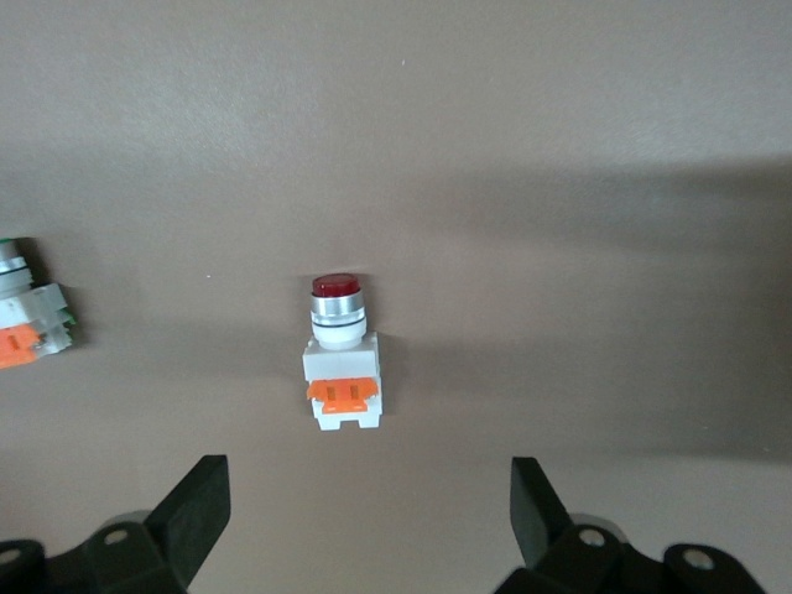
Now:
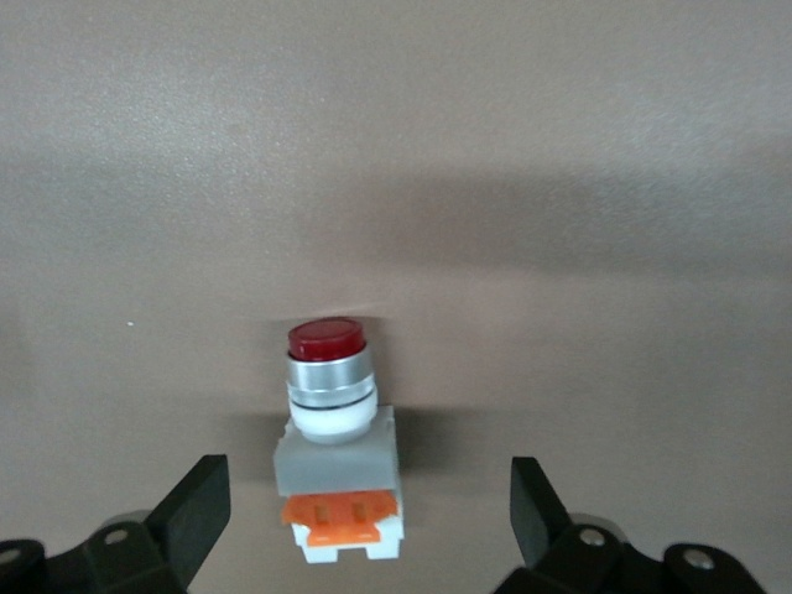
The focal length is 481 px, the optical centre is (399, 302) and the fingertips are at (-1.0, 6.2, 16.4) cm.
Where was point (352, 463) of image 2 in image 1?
[351, 360]
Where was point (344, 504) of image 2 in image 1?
[345, 386]
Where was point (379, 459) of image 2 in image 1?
[367, 358]
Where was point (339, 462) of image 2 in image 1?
[343, 360]
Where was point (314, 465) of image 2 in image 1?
[327, 362]
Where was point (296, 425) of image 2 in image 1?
[315, 337]
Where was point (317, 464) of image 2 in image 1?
[329, 361]
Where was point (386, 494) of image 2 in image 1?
[371, 380]
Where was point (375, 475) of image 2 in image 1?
[365, 368]
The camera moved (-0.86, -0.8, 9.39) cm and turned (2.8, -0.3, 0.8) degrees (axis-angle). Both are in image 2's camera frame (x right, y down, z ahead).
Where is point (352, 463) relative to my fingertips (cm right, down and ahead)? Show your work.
Match in image 1: (351, 360)
Lens distortion: small
Corrected for the turn = (351, 360) rotated by (-2.8, 0.3, -0.8) degrees = (354, 385)
Shift in y = 385 - 463 = -78 px
Pixels from centre = 385 - 302 = 83 px
Depth = (focal length * move down - pixels from centre * move ahead) / shift = (481 * (-0.8) - 83 * 9.39) / (-78) = (-384.8 - 779.37) / (-78) = -1164.17 / (-78) = 14.9 cm
Right of the camera = (x - centre x) * depth / focal length = (352 - 399) * 14.9 / 481 = -1.5 cm
Down from the camera = (y - centre y) * depth / focal length = (463 - 302) * 14.9 / 481 = 5.0 cm
Offset = (right, down, depth) - fingertips = (-1.5, 5.0, 14.9) - (-1.0, 6.2, 16.4) = (-0.5, -1.2, -1.5) cm
Between the fingers? maybe
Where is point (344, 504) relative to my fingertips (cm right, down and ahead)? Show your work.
Match in image 1: (345, 386)
Lens distortion: small
Corrected for the turn = (345, 386) rotated by (-2.8, 0.3, -0.8) degrees = (348, 411)
Shift in y = 411 - 504 = -93 px
Pixels from centre = 411 - 302 = 109 px
Depth = (focal length * move down - pixels from centre * move ahead) / shift = (481 * (-0.8) - 109 * 9.39) / (-93) = (-384.8 - 1023.51) / (-93) = -1408.31 / (-93) = 15.1 cm
Right of the camera = (x - centre x) * depth / focal length = (344 - 399) * 15.1 / 481 = -1.7 cm
Down from the camera = (y - centre y) * depth / focal length = (504 - 302) * 15.1 / 481 = 6.3 cm
Offset = (right, down, depth) - fingertips = (-1.7, 6.3, 15.1) - (-1.0, 6.2, 16.4) = (-0.7, 0.1, -1.3) cm
Between the fingers? yes
